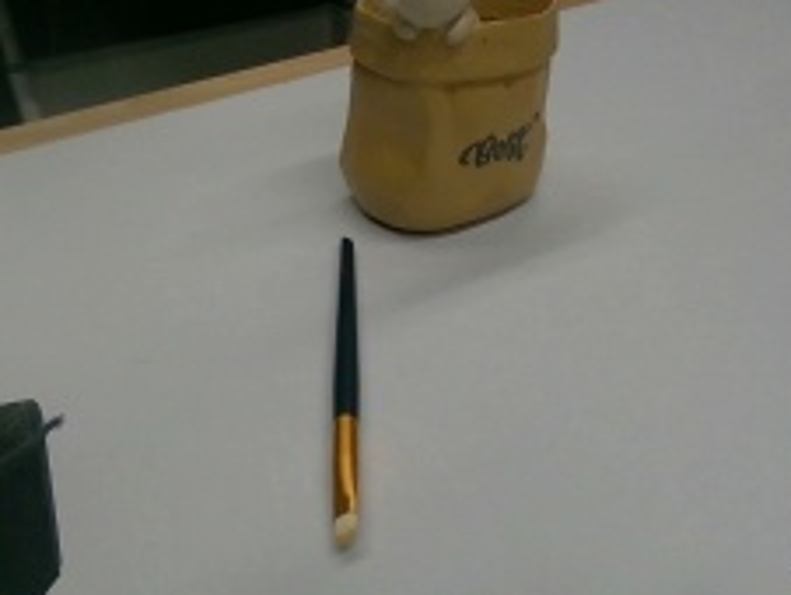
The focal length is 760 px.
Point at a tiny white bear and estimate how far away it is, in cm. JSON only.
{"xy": [425, 12], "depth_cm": 24.6}
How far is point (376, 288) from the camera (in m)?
0.28
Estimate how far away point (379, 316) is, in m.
0.26
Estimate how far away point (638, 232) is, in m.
0.30
